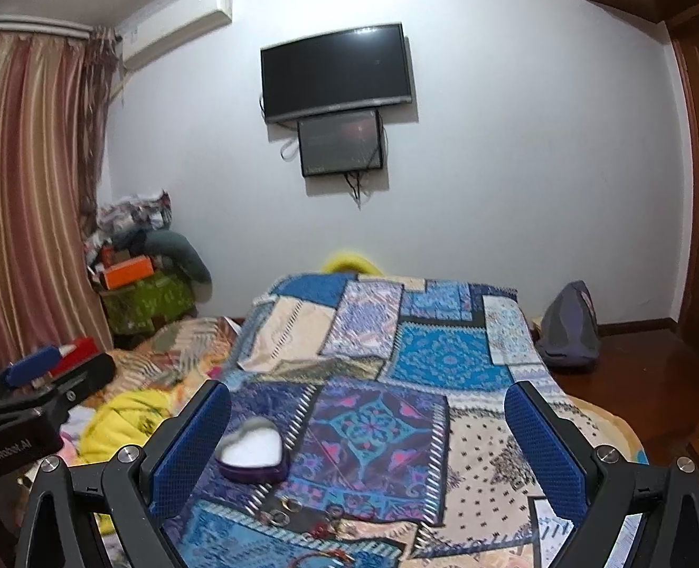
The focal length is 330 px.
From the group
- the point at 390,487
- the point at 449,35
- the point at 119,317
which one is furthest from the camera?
the point at 119,317

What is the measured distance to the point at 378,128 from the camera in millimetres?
1374

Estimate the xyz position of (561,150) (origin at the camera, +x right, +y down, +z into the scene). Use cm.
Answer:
(103.6, -67.2, 126.6)

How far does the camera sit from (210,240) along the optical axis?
5.897 ft

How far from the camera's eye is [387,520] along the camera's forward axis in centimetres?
28.8

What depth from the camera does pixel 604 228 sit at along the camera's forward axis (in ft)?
4.342

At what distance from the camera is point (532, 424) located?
3.32 inches

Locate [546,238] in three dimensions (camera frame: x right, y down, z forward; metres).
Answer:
(0.992, -0.239, 1.423)

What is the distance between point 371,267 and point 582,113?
55.50 inches

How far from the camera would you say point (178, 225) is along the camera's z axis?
1810mm

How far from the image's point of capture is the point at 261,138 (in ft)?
5.116

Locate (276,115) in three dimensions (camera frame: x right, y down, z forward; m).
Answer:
(-0.367, -0.834, 1.441)

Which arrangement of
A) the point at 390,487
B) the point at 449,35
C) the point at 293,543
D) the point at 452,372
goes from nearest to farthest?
the point at 293,543 → the point at 390,487 → the point at 452,372 → the point at 449,35

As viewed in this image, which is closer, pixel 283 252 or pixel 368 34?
pixel 368 34

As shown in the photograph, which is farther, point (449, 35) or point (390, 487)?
point (449, 35)

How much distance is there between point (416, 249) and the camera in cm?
159.2

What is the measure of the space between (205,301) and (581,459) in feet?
6.954

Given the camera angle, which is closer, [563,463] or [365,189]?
[563,463]

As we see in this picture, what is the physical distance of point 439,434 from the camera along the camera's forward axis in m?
0.385

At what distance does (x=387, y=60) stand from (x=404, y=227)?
835 mm

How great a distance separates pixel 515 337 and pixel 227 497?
2.332 feet

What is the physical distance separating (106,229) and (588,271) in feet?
8.997

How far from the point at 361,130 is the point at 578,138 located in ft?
3.605
